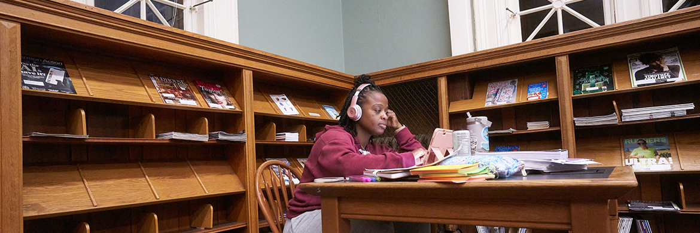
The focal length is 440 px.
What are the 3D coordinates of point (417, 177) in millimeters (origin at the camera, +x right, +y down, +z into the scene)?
(172, 155, 1116)

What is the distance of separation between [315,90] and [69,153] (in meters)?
1.80

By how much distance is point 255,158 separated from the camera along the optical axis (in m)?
2.63

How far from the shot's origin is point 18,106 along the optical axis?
1688 millimetres

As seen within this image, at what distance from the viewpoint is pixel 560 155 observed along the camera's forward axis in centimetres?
127

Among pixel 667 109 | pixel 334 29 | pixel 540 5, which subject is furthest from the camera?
pixel 334 29

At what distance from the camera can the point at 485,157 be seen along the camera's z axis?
1.12 metres

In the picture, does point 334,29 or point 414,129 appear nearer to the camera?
point 414,129

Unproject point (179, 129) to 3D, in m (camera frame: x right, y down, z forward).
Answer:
(-1.01, 0.08, 2.58)

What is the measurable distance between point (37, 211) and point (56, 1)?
0.86m

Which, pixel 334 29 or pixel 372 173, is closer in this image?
pixel 372 173

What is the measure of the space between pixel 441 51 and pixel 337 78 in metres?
0.98

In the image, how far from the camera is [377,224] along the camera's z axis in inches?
53.6

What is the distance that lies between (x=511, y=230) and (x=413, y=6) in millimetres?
2124

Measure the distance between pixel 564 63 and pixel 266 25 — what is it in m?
2.19

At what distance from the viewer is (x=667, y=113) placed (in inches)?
94.5

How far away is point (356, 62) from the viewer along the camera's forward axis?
4.24m

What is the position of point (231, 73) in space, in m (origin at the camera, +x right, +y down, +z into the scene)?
(-0.74, -0.27, 2.72)

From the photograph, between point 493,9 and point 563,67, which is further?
point 493,9

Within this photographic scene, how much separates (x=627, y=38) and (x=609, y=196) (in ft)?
6.73

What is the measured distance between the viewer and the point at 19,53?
5.61 ft

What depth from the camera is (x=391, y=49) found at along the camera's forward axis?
4.01 metres

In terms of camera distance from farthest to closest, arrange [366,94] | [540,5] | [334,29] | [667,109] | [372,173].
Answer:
[334,29], [540,5], [667,109], [366,94], [372,173]
